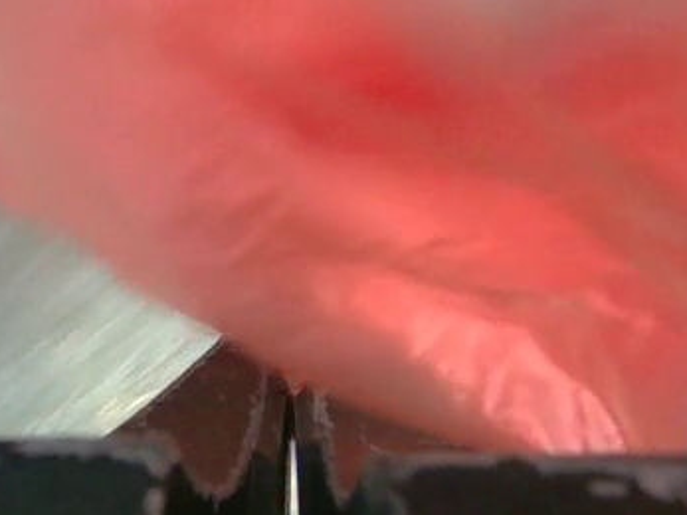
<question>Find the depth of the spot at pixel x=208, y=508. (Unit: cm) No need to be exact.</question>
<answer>approx. 4 cm</answer>
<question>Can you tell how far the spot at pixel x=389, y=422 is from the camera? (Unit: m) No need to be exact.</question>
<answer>approx. 0.09 m</answer>
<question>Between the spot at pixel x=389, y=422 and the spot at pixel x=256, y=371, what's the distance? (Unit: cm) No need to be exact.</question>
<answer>approx. 2 cm</answer>
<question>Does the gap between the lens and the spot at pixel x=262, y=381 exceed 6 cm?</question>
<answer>yes</answer>
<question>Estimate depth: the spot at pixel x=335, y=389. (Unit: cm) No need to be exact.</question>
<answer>approx. 9 cm</answer>
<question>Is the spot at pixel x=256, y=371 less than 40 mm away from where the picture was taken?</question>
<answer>no</answer>
